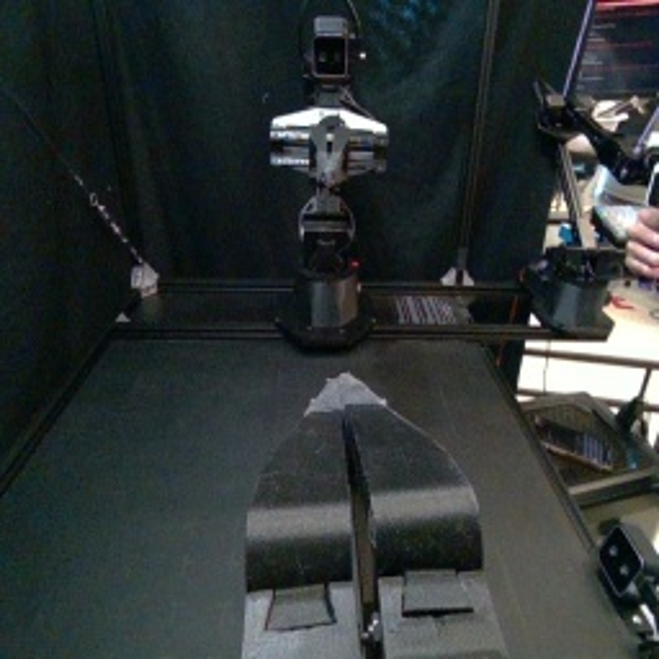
Pixel x=173, y=395 appears at a camera distance of 660 millimeters.
Pixel x=451, y=253 appears at a camera distance of 995 millimeters.
Pixel x=585, y=418 appears at a camera distance of 960 millimeters.
Pixel x=191, y=389 appears at a camera distance of 671 millimeters.
Pixel x=529, y=292 appears at a camera distance of 967 millimeters.
Pixel x=423, y=142 appears at a camera distance of 906 millimeters.
Along the camera's viewing axis, pixel x=616, y=462 is 857 millimeters out.
As the crow flies, pixel x=191, y=389 to pixel x=585, y=418 is 897 millimeters.
